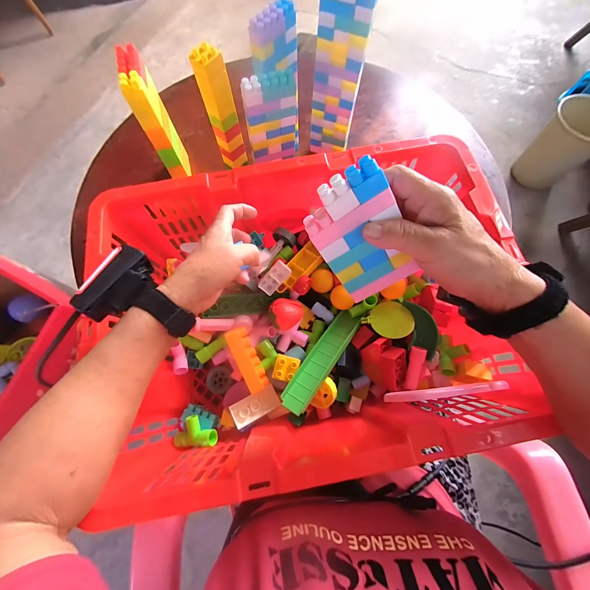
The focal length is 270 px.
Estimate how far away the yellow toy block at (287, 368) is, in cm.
36.9
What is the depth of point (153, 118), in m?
0.443
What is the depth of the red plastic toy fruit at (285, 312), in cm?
39.0
